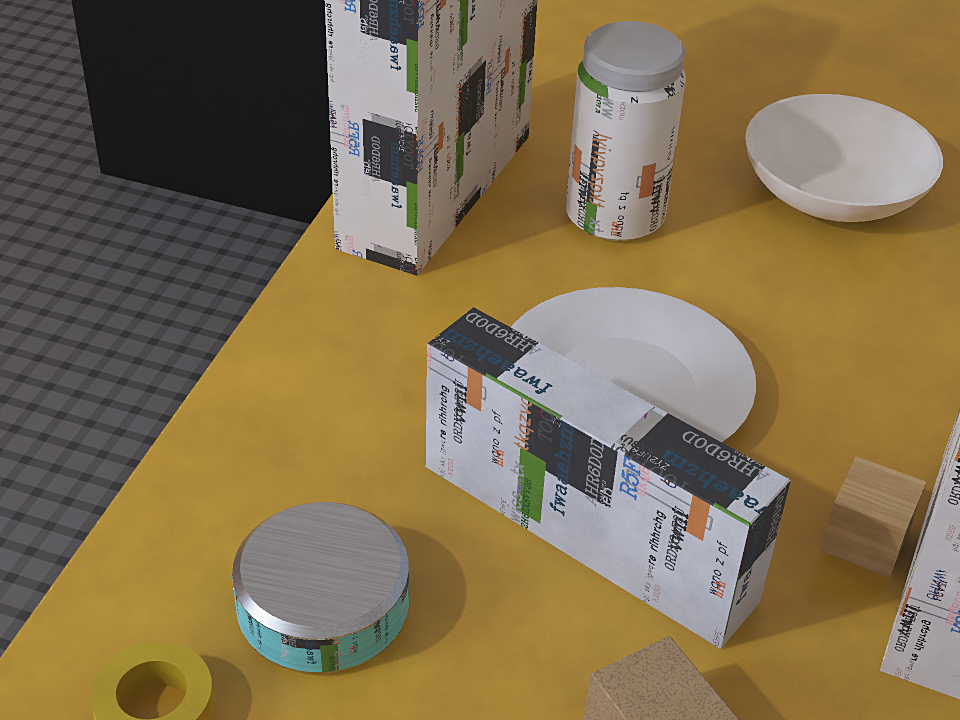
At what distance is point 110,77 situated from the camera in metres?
2.192

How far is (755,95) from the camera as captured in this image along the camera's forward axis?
1106mm

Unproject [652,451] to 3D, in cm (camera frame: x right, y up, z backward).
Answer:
(8.1, -4.3, -70.3)

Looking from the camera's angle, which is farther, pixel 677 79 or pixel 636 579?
pixel 677 79

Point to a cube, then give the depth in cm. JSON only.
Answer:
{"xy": [872, 516], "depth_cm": 75.1}

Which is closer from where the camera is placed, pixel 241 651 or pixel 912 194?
pixel 241 651

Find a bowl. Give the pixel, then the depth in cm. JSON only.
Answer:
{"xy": [842, 156], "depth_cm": 104.2}

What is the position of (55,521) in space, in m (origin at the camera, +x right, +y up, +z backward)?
(-0.512, -0.195, -1.804)

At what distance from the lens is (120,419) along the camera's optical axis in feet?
6.349

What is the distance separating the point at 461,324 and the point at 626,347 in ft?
0.515

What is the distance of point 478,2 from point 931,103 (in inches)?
15.75

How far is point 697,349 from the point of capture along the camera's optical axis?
2.892ft

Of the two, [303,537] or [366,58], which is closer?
[303,537]

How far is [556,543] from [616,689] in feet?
0.397

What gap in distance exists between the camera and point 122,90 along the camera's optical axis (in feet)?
7.219

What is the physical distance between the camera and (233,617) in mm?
738

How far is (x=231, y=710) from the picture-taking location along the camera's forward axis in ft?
2.291

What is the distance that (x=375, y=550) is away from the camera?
2.386 ft

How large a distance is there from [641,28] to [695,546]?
1.190 feet
